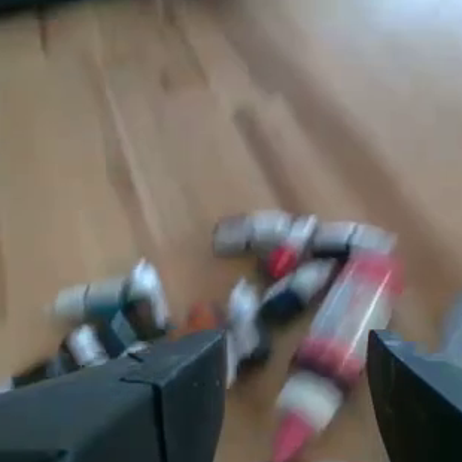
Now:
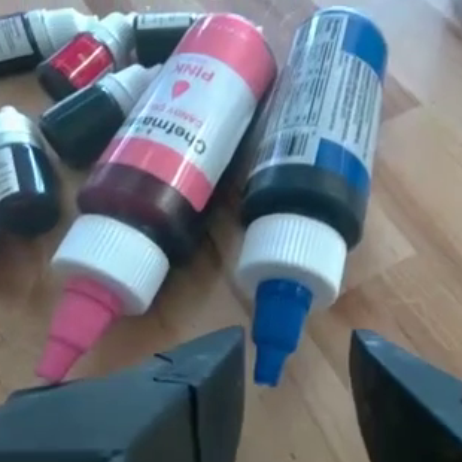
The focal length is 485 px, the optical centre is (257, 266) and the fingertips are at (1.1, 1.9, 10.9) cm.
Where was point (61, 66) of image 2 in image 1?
[272, 262]
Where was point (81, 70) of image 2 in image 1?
[283, 265]
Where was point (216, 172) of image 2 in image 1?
[365, 347]
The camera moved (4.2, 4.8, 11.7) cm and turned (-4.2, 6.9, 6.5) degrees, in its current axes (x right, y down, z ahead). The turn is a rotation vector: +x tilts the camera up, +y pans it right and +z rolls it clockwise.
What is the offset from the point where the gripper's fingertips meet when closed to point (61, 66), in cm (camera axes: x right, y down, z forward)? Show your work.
Match in image 1: (272, 262)
Lens distortion: small
Without the rotation = (272, 262) rotated by (4.2, -6.9, -6.5) degrees = (211, 228)
Shift in y = 228 - 66 = 162 px
Pixels from centre = 228 - 266 = -38 px
Depth = (focal length * move down - pixels from centre * move ahead) / shift = (485 * 4.8 - (-38) * 11.7) / 162 = (2328 - (-444.6)) / 162 = 2772.6 / 162 = 17.1 cm
Right of the camera = (x - centre x) * depth / focal length = (61 - 257) * 17.1 / 485 = -6.9 cm
Down from the camera = (y - centre y) * depth / focal length = (66 - 266) * 17.1 / 485 = -7.1 cm
From the fingertips = (right, down, depth) - fingertips = (-6.9, -7.1, 17.1) - (1.1, 1.9, 10.9) = (-8.0, -9.0, 6.2) cm
Between the fingers? no
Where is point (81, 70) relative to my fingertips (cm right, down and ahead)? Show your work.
Match in image 1: (283, 265)
Lens distortion: small
Without the rotation = (283, 265) rotated by (4.2, -6.9, -6.5) degrees = (222, 230)
Shift in y = 230 - 70 = 160 px
Pixels from centre = 230 - 266 = -36 px
Depth = (focal length * move down - pixels from centre * move ahead) / shift = (485 * 4.8 - (-36) * 11.7) / 160 = (2328 - (-421.2)) / 160 = 2749.2 / 160 = 17.2 cm
Right of the camera = (x - centre x) * depth / focal length = (81 - 257) * 17.2 / 485 = -6.2 cm
Down from the camera = (y - centre y) * depth / focal length = (70 - 266) * 17.2 / 485 = -7.0 cm
From the fingertips = (right, down, depth) - fingertips = (-6.2, -7.0, 17.2) - (1.1, 1.9, 10.9) = (-7.3, -8.9, 6.3) cm
Between the fingers? no
